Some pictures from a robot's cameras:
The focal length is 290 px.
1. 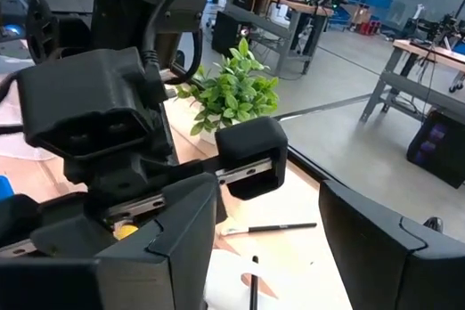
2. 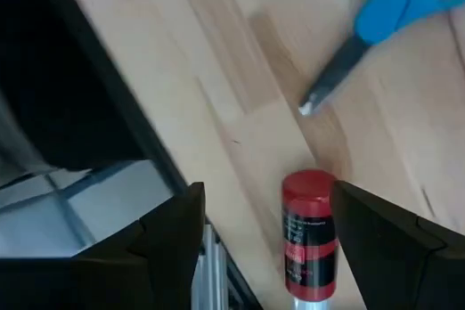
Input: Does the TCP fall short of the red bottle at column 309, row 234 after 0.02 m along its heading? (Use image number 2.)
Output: yes
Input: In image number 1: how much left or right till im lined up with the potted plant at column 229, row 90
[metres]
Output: 0.037 to the left
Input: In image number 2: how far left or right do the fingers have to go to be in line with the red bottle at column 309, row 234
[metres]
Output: 0.025 to the right
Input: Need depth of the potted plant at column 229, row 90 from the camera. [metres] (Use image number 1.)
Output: 0.430
